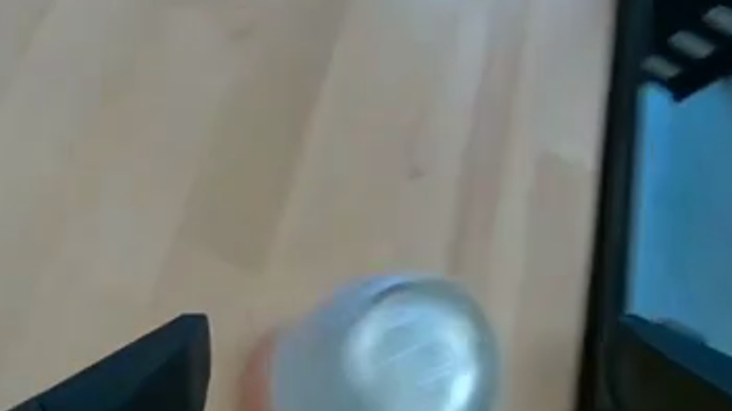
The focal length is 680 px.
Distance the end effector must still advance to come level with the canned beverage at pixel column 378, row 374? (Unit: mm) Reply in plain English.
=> The canned beverage at pixel column 378, row 374 lies ahead of the gripper tips, along the gripper axis, by 79 mm.
